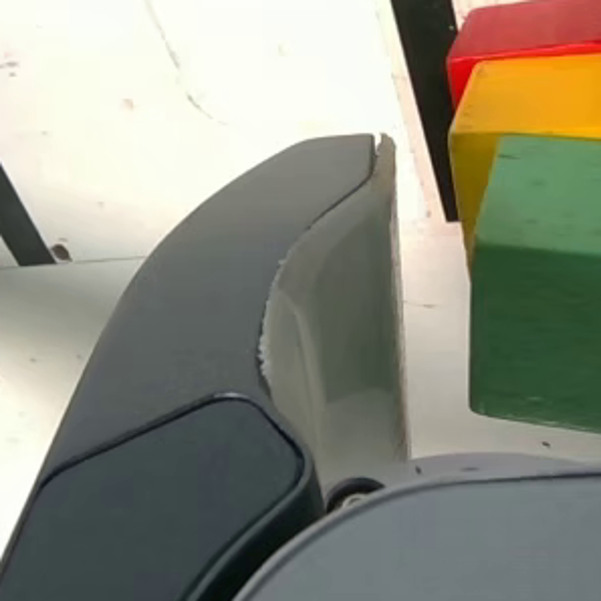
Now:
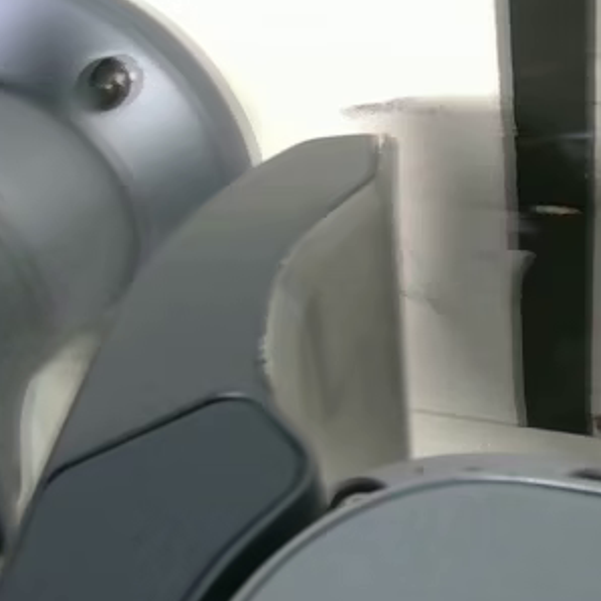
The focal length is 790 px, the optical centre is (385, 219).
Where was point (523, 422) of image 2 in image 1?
[19, 264]
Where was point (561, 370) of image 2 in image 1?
[16, 222]
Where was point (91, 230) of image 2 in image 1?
out of view
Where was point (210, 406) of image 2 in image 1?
on the gripper
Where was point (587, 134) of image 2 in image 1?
out of view
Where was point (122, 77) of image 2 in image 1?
out of view
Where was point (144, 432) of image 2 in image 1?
on the gripper
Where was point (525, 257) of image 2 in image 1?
out of view
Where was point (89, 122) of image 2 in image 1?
out of view
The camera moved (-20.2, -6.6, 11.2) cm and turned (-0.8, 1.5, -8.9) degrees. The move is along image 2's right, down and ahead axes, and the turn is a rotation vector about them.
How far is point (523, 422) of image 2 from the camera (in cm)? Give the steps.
In image 1: (19, 264)
Lens distortion: small
Corrected for the turn = (19, 264) rotated by (0.8, -1.5, 8.9) degrees = (-8, 194)
Shift in x = -8 - 523 = -531 px
Pixels from centre = -8 - 385 = -393 px
Depth = (focal length × move right - pixels from centre × move ahead) / shift = (790 × (-20.2) - (-393) × 11.2) / (-531) = (-15958 - (-4401.6)) / (-531) = -11556.4 / (-531) = 21.8 cm
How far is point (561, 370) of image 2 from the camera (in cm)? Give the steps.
In image 1: (16, 222)
Lens distortion: small
Corrected for the turn = (16, 222) rotated by (0.8, -1.5, 8.9) degrees = (-5, 151)
Shift in x = -5 - 561 = -566 px
Pixels from centre = -5 - 385 = -390 px
Depth = (focal length × move right - pixels from centre × move ahead) / shift = (790 × (-20.2) - (-390) × 11.2) / (-566) = (-15958 - (-4368)) / (-566) = -11590 / (-566) = 20.5 cm
